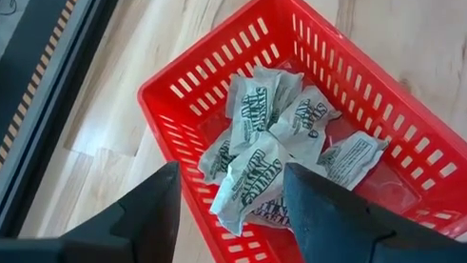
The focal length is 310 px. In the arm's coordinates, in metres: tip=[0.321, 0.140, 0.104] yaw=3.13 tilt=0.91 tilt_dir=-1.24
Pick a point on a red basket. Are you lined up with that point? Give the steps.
Red basket: at (434, 181)
Going straight down, the gripper lands at: (263, 201)
Offset right in the image ≈ 0.076 m
Offset up in the image ≈ 0.008 m
Image right, in the arm's axes = (cos(yaw), sin(yaw)) = (cos(3.13), sin(3.13)) = (-1.000, 0.012)
Image up, in the arm's axes = (-sin(yaw), cos(yaw)) = (-0.012, -1.000)
Move = offset right × image right + offset up × image up = 0.076 × (-1.000, 0.012) + 0.008 × (-0.012, -1.000) = (-0.076, -0.007) m
Target = tip + move = (0.321, 0.140) + (-0.076, -0.007) = (0.245, 0.133) m
Length of the move = √((-0.076)² + (-0.007)²) = 0.076 m
Lined up (within 0.02 m)? 0.076 ≥ 0.02, so no
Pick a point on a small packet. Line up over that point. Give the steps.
Small packet: at (216, 158)
Going straight down, the gripper lands at: (263, 201)
Offset right in the image ≈ -0.031 m
Offset up in the image ≈ 0.034 m
Image right, in the arm's axes = (cos(yaw), sin(yaw)) = (cos(3.13), sin(3.13)) = (-1.000, 0.012)
Image up, in the arm's axes = (-sin(yaw), cos(yaw)) = (-0.012, -1.000)
Move = offset right × image right + offset up × image up = -0.031 × (-1.000, 0.012) + 0.034 × (-0.012, -1.000) = (0.031, -0.034) m
Target = tip + move = (0.321, 0.140) + (0.031, -0.034) = (0.352, 0.106) m
Length of the move = √(0.031² + (-0.034)²) = 0.046 m
Lined up to begin with (within 0.02 m)? 0.046 ≥ 0.02, so no
